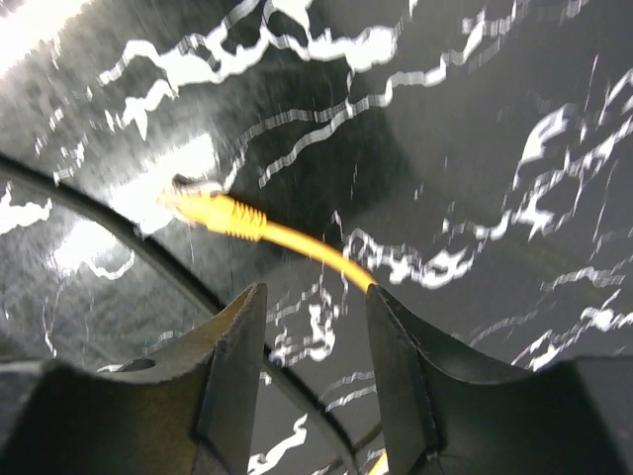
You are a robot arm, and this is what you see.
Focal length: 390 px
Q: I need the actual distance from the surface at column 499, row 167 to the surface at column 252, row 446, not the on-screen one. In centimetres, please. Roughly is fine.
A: 20 centimetres
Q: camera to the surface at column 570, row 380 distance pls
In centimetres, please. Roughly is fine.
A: 3 centimetres
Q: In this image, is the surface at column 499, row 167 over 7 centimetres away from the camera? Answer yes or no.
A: Yes
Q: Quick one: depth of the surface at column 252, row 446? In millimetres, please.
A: 217 millimetres
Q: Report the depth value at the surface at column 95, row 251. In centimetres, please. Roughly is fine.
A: 17 centimetres
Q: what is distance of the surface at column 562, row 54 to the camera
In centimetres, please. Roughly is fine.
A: 16 centimetres
